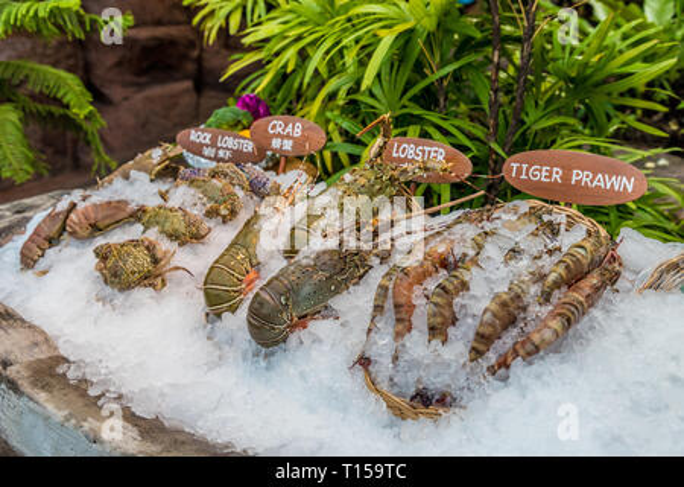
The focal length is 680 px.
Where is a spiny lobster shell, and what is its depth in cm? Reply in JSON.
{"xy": [99, 218], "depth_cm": 105.2}
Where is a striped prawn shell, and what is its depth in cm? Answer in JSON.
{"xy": [564, 312], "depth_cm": 74.5}
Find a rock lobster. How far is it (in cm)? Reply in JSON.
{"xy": [336, 262], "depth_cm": 88.4}
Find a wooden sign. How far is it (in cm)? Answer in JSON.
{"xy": [575, 177], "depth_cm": 86.8}
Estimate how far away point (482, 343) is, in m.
0.748
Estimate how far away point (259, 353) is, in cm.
85.5
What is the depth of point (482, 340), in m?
0.748
